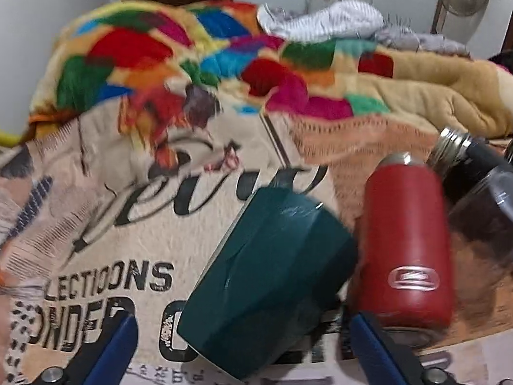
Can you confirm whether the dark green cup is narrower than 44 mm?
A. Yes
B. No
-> B
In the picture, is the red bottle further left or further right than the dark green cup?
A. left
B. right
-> B
